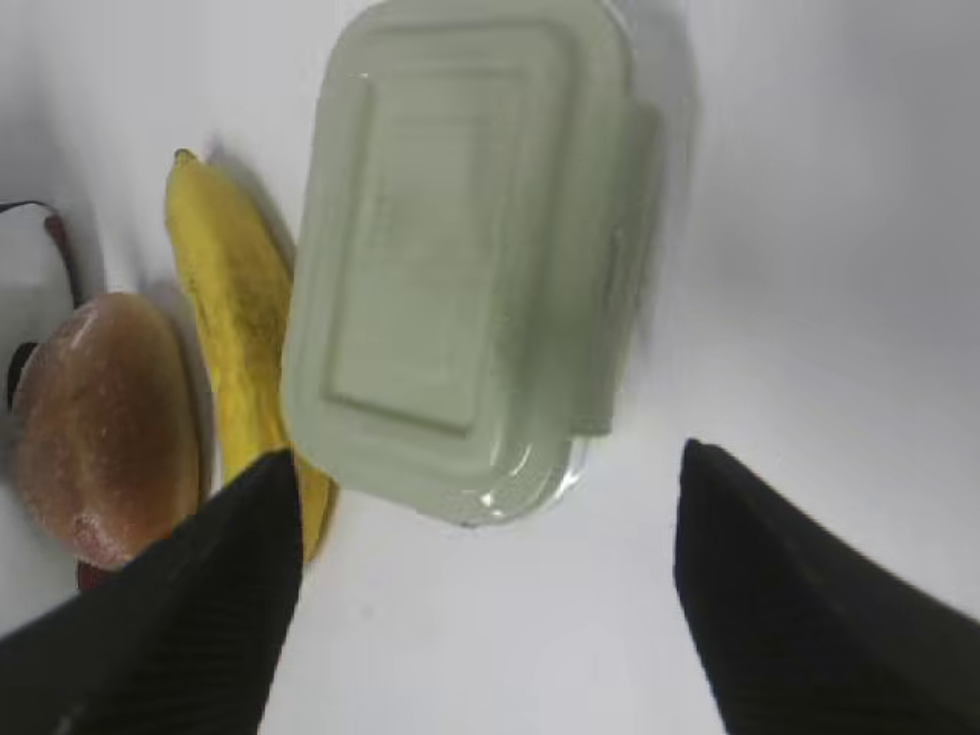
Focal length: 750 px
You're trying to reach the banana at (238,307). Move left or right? left
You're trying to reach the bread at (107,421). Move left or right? left
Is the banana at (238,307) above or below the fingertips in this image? above
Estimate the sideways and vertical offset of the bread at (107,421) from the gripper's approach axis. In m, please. left 0.140 m, then down 0.073 m
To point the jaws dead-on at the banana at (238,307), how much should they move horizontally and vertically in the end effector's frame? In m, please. left 0.087 m, then down 0.029 m
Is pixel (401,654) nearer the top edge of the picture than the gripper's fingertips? no
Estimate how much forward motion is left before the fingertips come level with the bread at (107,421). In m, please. 0.152 m
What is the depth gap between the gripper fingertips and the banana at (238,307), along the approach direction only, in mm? 156 mm
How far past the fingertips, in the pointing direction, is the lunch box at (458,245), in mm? 90 mm
